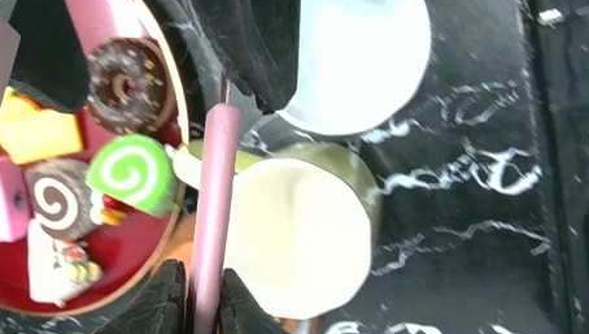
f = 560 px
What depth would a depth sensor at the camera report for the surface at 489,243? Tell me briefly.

About 14.7 in from the camera.

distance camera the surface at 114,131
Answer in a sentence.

The surface at 114,131 sits about 15.0 in away.

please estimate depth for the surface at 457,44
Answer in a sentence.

The surface at 457,44 sits about 14.0 in away.

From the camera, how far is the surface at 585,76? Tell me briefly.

13.7 in.

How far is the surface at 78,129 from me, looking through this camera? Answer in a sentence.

It's roughly 16.2 in from the lens.

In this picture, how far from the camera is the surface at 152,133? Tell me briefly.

Roughly 15.4 in.

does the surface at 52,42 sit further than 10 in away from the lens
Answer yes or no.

No.

